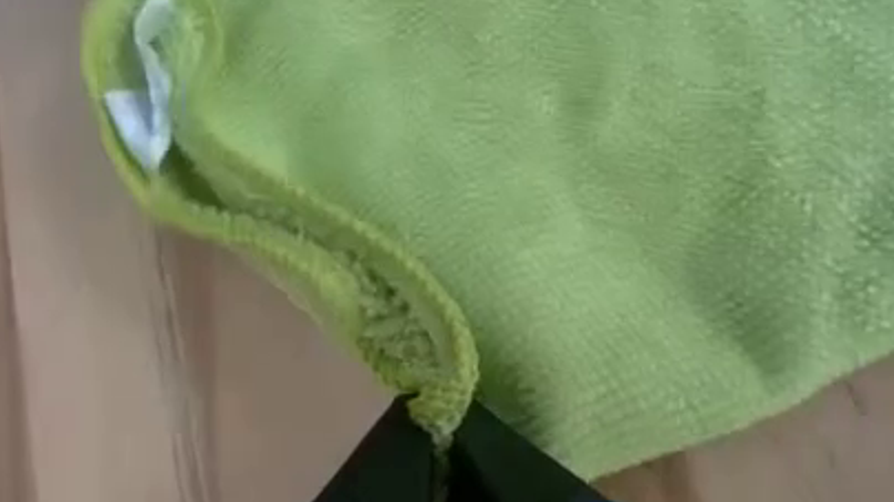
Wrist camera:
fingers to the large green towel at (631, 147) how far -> 5.9 centimetres.
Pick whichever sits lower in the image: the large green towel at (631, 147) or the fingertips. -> The fingertips.
